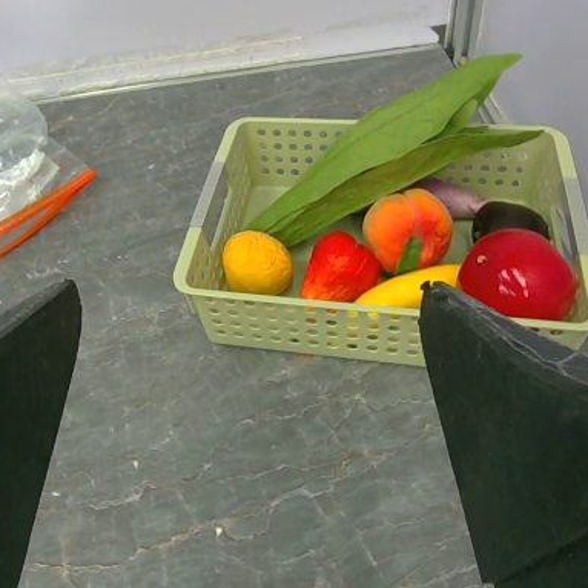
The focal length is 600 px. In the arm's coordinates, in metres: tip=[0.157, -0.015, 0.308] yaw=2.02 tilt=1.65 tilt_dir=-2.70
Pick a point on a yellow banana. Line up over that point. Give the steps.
Yellow banana: pixel (403, 292)
Where the gripper would land: (319, 586)
Gap right in the picture ≈ 0.082 m
Gap up in the picture ≈ 0.190 m
Picture right, in the arm's axes = (cos(yaw), sin(yaw)) = (cos(2.02), sin(2.02)) = (-0.434, 0.901)
Picture up, in the arm's axes = (-sin(yaw), cos(yaw)) = (-0.901, -0.434)
Move = gap right × picture right + gap up × picture up = 0.082 × (-0.434, 0.901) + 0.190 × (-0.901, -0.434) = (-0.207, -0.009) m
Goal = tip + move = (0.157, -0.015) + (-0.207, -0.009) = (-0.050, -0.024) m
Distance to move = √((-0.207)² + (-0.009)²) = 0.207 m
Lined up before the move (within 0.02 m)? 0.207 ≥ 0.02, so no
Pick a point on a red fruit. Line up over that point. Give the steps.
Red fruit: pixel (512, 272)
Where the gripper would land: (319, 586)
Gap right in the picture ≈ 0.146 m
Gap up in the picture ≈ 0.160 m
Picture right, in the arm's axes = (cos(yaw), sin(yaw)) = (cos(2.02), sin(2.02)) = (-0.434, 0.901)
Picture up, in the arm's axes = (-sin(yaw), cos(yaw)) = (-0.901, -0.434)
Move = gap right × picture right + gap up × picture up = 0.146 × (-0.434, 0.901) + 0.160 × (-0.901, -0.434) = (-0.208, 0.062) m
Goal = tip + move = (0.157, -0.015) + (-0.208, 0.062) = (-0.051, 0.047) m
Distance to move = √((-0.208)² + 0.062²) = 0.217 m
Lined up before the move (within 0.02 m)? 0.217 ≥ 0.02, so no
